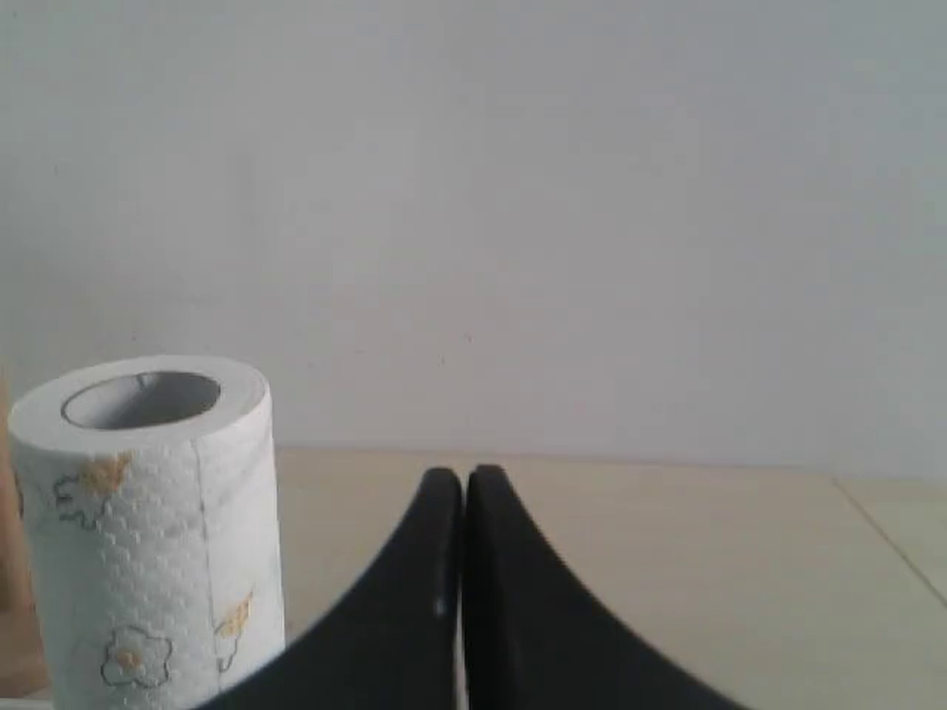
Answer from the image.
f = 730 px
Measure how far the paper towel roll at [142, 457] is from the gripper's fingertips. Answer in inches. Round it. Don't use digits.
five inches
